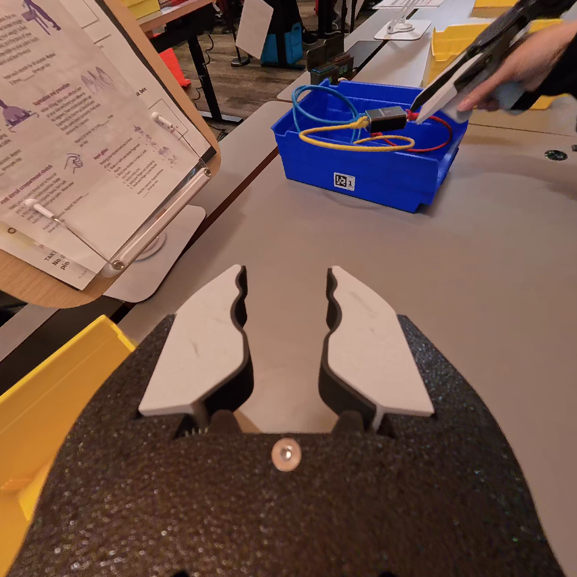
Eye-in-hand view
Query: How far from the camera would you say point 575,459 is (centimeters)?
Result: 23.0
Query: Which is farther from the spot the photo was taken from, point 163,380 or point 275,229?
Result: point 275,229
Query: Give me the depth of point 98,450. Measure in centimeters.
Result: 5.3
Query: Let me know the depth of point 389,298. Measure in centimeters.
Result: 34.0
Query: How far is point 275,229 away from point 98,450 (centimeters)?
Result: 41.1
